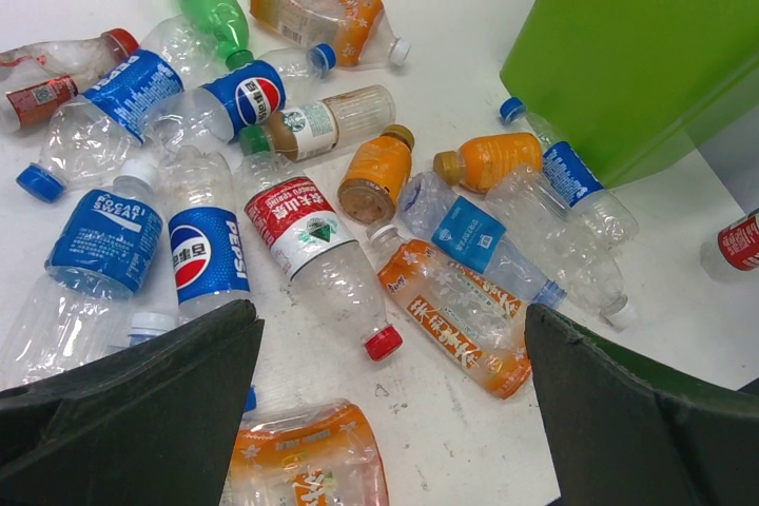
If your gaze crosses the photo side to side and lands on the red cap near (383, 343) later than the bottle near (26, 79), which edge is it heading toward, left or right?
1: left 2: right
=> 2
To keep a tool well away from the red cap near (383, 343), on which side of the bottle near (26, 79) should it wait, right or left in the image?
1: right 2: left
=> 2
